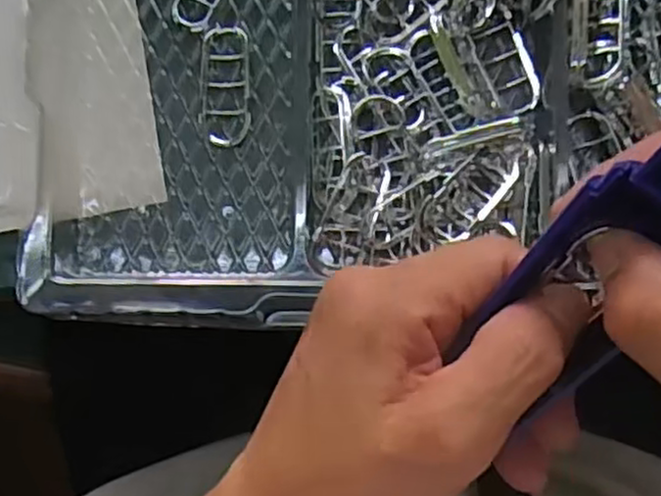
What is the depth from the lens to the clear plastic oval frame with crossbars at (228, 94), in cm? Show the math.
Opposite edges: (225, 27), (225, 148)
Actual span across the view ≈ 5.4 cm
Span in the image = 148 - 27 = 121 px
Focal length ≈ 720 px
Depth = focal length × actual span / span in the image = 720 × 5.4 / 121 = 32.1 cm
